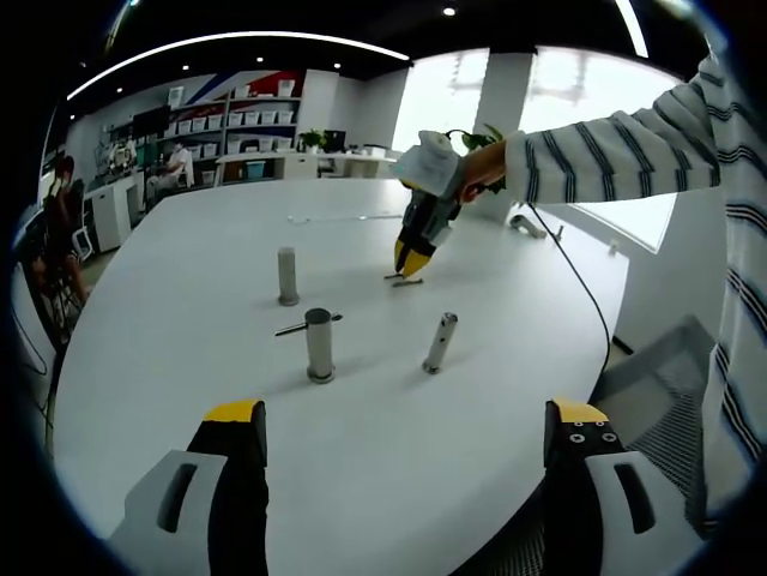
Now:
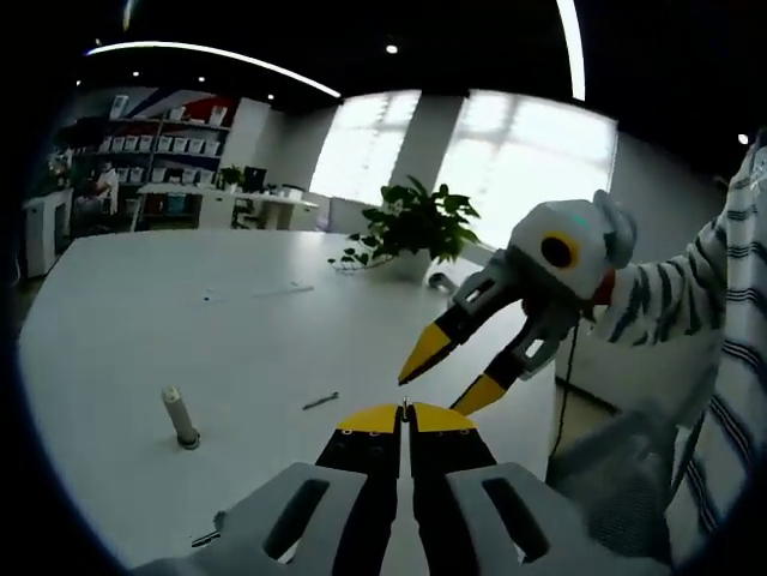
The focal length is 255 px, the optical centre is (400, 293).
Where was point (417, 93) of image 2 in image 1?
[486, 51]
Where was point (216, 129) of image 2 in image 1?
[286, 100]
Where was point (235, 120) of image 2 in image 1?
[305, 90]
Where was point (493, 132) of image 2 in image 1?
[568, 90]
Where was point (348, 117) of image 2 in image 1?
[420, 78]
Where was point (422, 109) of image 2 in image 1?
[493, 67]
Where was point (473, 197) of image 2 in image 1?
hidden
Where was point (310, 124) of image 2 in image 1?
[384, 87]
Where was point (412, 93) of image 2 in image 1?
[481, 51]
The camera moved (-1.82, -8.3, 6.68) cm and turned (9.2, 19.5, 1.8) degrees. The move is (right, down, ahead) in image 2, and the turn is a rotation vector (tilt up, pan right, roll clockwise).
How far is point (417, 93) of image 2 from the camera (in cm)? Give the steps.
Same point in image 1: (486, 51)
Lens distortion: too large to triangulate
Depth ≈ 265.8 cm
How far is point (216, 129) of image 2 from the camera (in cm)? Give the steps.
Same point in image 1: (286, 100)
Lens distortion: too large to triangulate
Depth ≈ 291.1 cm
